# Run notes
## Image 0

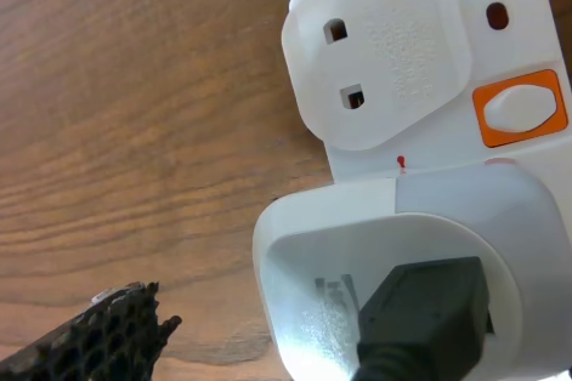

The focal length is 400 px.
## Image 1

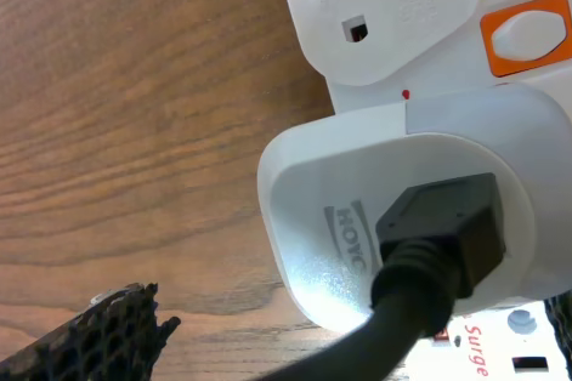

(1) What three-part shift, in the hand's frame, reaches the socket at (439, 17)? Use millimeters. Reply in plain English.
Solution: It needs 25 millimetres to the right, 63 millimetres up and 29 millimetres forward.
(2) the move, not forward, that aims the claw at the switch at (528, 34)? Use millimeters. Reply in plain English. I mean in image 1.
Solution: Needs 46 millimetres to the right and 60 millimetres up to point at the switch at (528, 34).
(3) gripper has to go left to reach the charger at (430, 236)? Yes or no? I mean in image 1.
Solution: No.
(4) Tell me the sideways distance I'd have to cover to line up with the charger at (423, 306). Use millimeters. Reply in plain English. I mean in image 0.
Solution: Around 12 millimetres to the right.
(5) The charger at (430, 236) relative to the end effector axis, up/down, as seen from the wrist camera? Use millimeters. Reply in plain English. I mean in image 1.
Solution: Should be 45 millimetres up.
